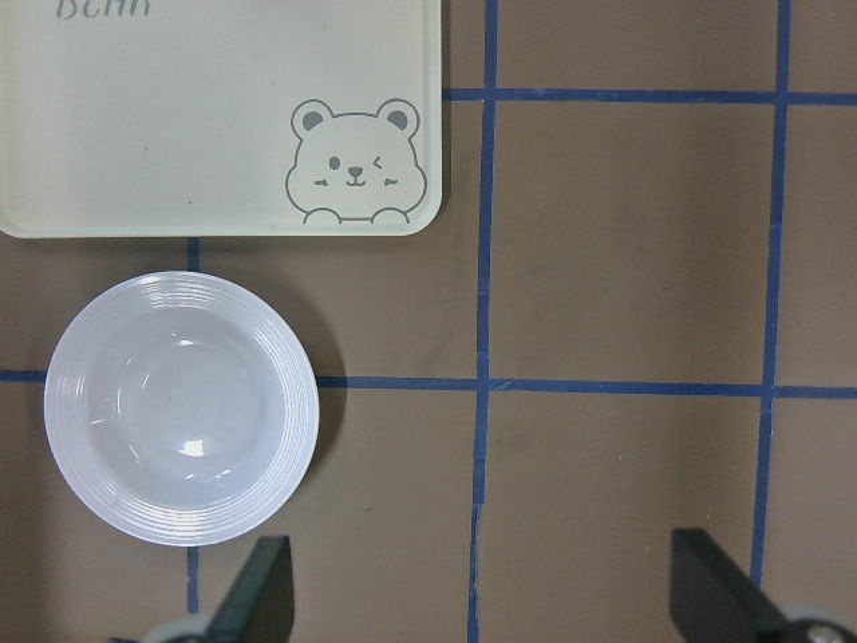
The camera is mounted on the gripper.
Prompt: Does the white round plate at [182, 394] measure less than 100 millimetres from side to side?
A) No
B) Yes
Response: A) No

